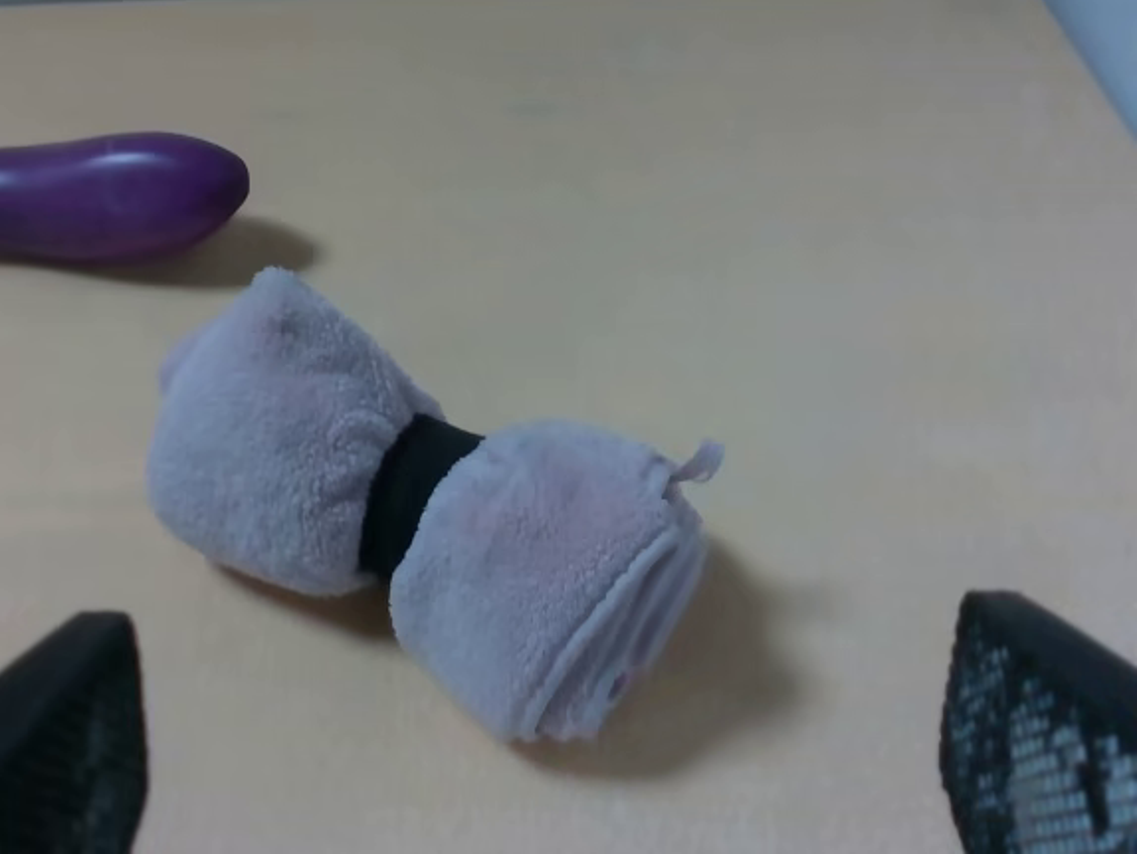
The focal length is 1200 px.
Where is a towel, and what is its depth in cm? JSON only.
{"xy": [535, 547], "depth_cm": 34.0}
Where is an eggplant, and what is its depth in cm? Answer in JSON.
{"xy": [113, 199], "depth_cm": 47.9}
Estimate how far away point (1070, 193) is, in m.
0.56
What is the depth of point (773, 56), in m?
0.64
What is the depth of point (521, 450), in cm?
35.5
